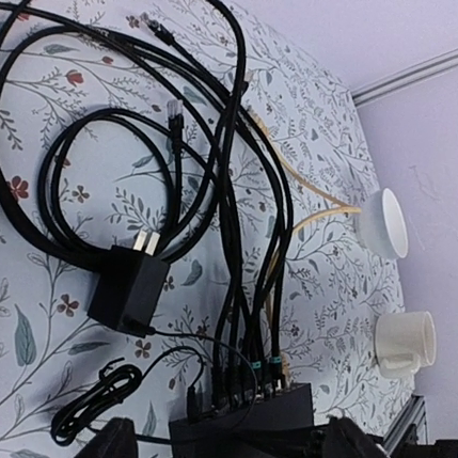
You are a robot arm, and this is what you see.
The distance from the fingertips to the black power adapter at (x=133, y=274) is 12.7 centimeters.
